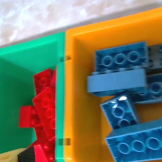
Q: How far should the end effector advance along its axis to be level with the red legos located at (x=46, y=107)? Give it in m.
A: around 0.128 m
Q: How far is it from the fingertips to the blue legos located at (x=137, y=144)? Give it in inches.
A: around 3.5 in
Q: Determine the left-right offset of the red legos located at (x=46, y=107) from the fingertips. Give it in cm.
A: left: 7.2 cm
